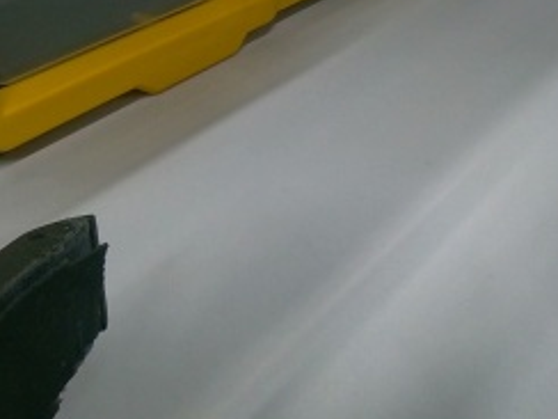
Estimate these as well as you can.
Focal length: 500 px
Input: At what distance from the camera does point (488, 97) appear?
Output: 232 millimeters.
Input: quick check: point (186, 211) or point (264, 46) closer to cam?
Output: Point (186, 211).
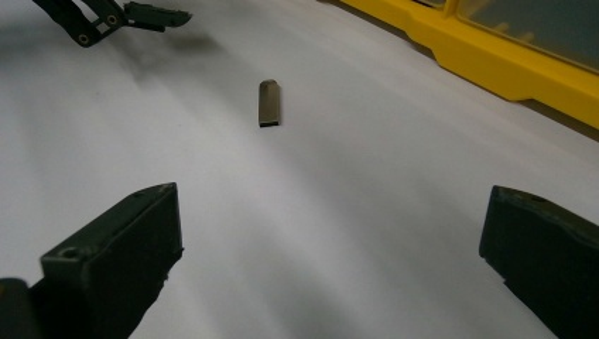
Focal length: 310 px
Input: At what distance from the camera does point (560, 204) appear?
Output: 140 millimeters.
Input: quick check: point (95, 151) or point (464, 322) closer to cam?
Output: Point (464, 322).
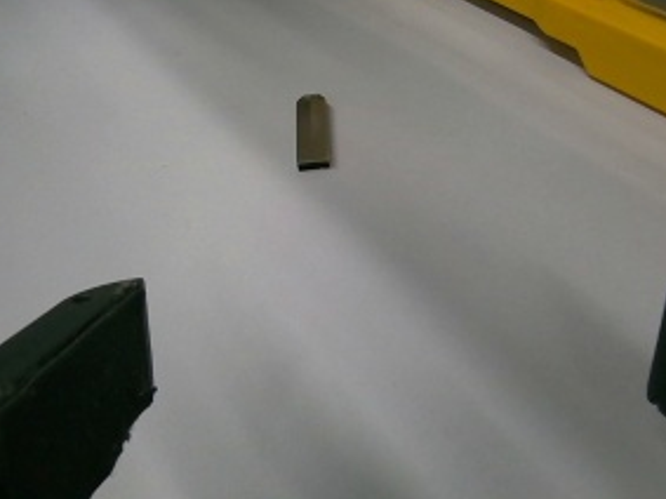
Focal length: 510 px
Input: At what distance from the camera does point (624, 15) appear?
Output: 185 millimeters.
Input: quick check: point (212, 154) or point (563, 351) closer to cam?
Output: Point (563, 351).
